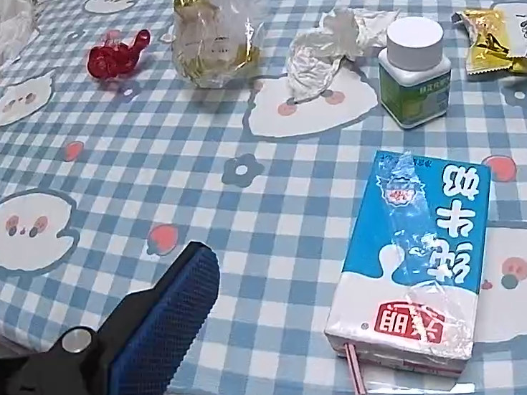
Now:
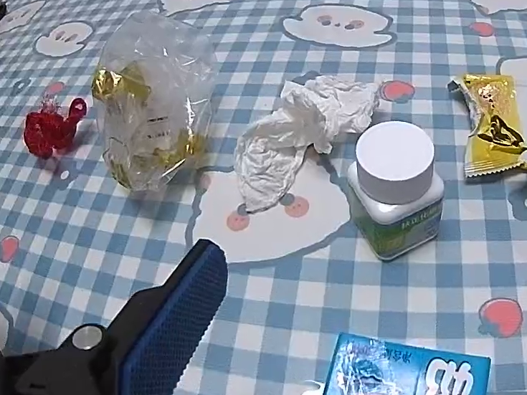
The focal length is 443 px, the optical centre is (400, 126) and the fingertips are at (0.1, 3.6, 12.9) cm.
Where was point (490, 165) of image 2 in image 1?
[485, 65]
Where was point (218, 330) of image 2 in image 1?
[271, 185]
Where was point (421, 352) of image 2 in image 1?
[439, 161]
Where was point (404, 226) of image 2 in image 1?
[422, 91]
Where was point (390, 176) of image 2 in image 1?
[410, 44]
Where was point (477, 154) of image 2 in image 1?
[475, 58]
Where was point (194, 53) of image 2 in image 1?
out of view
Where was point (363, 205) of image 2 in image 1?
[389, 75]
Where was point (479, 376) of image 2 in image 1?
[483, 181]
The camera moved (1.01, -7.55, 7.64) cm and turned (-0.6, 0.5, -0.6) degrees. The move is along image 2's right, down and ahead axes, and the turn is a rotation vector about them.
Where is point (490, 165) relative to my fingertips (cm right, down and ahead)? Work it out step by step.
Same point in image 1: (485, 65)
Lens distortion: small
Without the rotation = (485, 65) rotated by (0.6, -0.5, 0.6) degrees = (482, 61)
Parallax in y = 61 - 165 = -104 px
Pixels from centre = 61 - 126 = -65 px
Depth = (focal length * move down - pixels from centre * move ahead) / parallax = (443 * (-7.55) - (-65) * 7.64) / (-104) = (-3344.65 - (-496.6)) / (-104) = -2848.05 / (-104) = 27.4 cm
Right of the camera = (x - centre x) * depth / focal length = (490 - 400) * 27.4 / 443 = 5.6 cm
Down from the camera = (y - centre y) * depth / focal length = (165 - 126) * 27.4 / 443 = 2.4 cm
From the fingertips = (right, down, depth) - fingertips = (5.6, 2.4, 27.4) - (0.1, 3.6, 12.9) = (5.5, -1.2, 14.5) cm
Would the fingertips close on that exact spot? no
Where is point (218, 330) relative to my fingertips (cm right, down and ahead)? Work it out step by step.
Same point in image 1: (271, 185)
Lens distortion: too large to triangulate
Depth ≈ 20.4 cm
Right of the camera ≈ -9.8 cm
Down from the camera ≈ 10.9 cm
From the fingertips = (right, down, depth) - fingertips = (-9.8, 10.9, 20.4) - (0.1, 3.6, 12.9) = (-9.9, 7.3, 7.5) cm
Would the fingertips close on that exact spot? no
